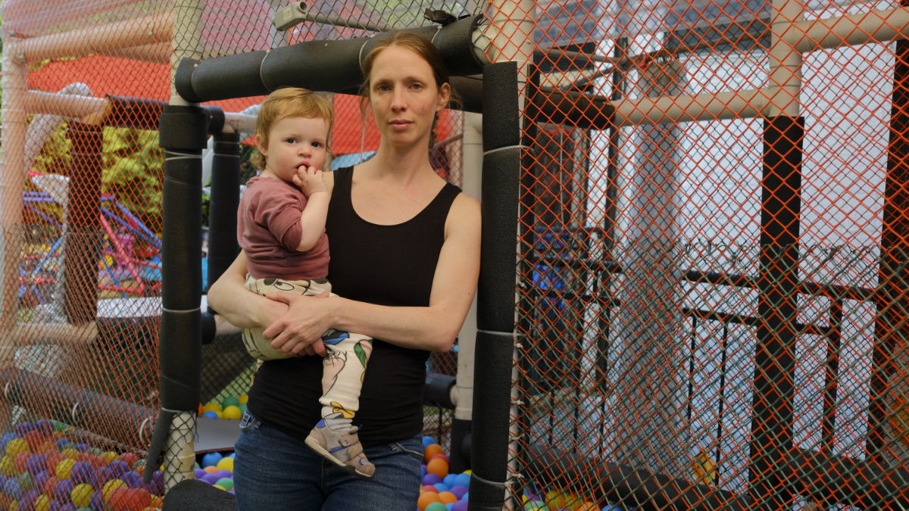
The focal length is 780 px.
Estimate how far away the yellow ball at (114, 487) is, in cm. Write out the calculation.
Opposite edges: (104, 501), (126, 484)
Real size ≈ 13.5 cm
Size in pixels = sqrt((126 - 104)^2 + (501 - 484)^2) = 28 px
Distance from the camera = focal length * real size / size in pixels = 780 * 13.5 / 28 = 376.1 cm
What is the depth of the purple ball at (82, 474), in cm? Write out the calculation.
Opposite edges: (71, 472), (94, 472)
Real size ≈ 12.2 cm
Size in pixels = 94 - 71 = 23 px
Distance from the camera = focal length * real size / size in pixels = 780 * 12.2 / 23 = 413.7 cm
